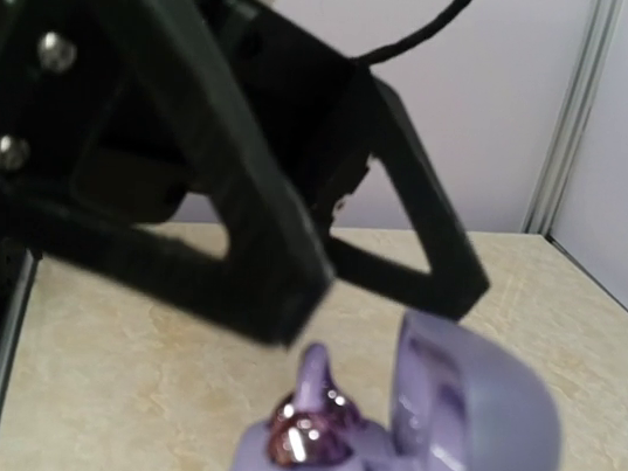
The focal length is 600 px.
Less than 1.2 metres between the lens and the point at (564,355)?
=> Yep.
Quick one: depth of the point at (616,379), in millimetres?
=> 581
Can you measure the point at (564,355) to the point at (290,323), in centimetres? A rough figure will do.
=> 60
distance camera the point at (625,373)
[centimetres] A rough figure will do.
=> 59
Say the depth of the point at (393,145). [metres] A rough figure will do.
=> 0.17
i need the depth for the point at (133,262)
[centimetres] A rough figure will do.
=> 10
